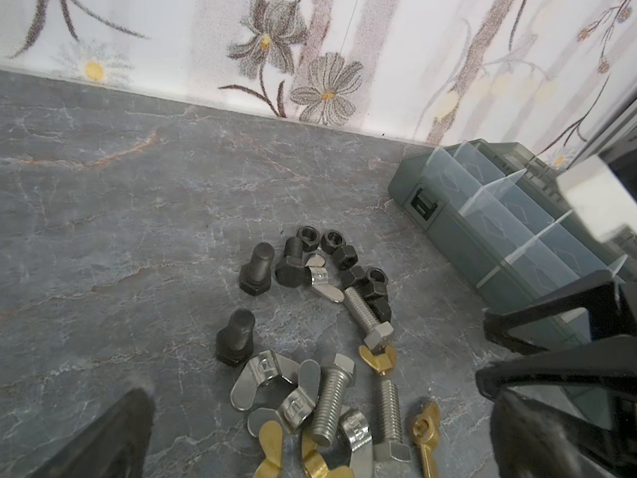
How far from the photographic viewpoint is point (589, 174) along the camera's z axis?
0.153m

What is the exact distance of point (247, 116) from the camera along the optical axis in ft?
1.368

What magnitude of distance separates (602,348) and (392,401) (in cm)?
13.0

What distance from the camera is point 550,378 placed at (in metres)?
0.172

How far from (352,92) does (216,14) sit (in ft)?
0.672

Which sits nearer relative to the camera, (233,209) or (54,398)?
(54,398)

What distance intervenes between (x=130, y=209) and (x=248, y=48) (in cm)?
24.4

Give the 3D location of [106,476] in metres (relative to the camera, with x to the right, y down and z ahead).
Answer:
(-0.049, 0.050, 0.082)

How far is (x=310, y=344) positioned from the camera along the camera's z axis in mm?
266

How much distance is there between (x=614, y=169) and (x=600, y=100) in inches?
26.03

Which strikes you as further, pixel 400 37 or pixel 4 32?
pixel 400 37

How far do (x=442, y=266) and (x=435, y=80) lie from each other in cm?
29.2

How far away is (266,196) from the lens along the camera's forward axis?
0.343m

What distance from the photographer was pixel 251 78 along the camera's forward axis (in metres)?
0.434

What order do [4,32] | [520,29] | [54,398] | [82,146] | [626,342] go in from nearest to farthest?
[626,342]
[54,398]
[82,146]
[4,32]
[520,29]

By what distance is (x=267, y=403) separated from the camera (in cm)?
23.1

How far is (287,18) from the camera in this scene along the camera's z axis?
0.393 metres

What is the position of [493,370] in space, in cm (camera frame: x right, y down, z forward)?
(10.0, 6.9, 19.8)

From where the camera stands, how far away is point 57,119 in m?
0.312

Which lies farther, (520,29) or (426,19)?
(520,29)

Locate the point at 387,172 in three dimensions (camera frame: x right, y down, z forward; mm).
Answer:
(93, -84, 446)

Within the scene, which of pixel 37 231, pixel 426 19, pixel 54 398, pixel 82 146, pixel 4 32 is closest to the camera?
pixel 54 398

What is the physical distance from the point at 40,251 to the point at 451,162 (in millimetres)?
401
